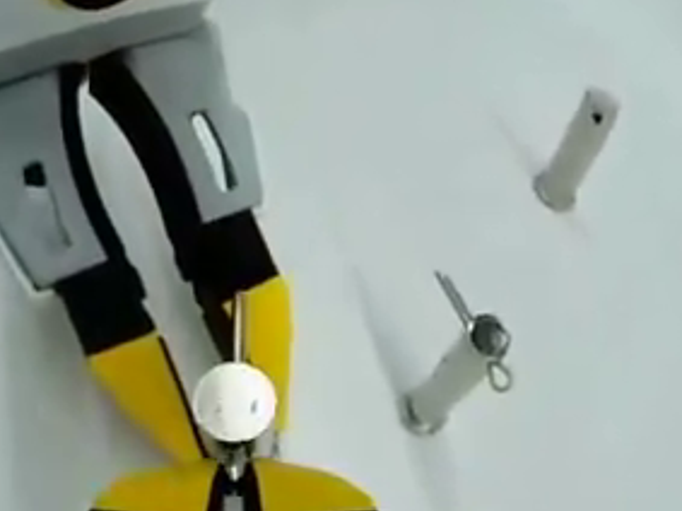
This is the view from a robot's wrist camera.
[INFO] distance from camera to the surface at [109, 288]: 12cm
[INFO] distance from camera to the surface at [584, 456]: 18cm
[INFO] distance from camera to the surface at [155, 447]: 16cm
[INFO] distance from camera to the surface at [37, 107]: 12cm
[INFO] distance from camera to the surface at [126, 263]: 13cm
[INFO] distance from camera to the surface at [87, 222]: 12cm
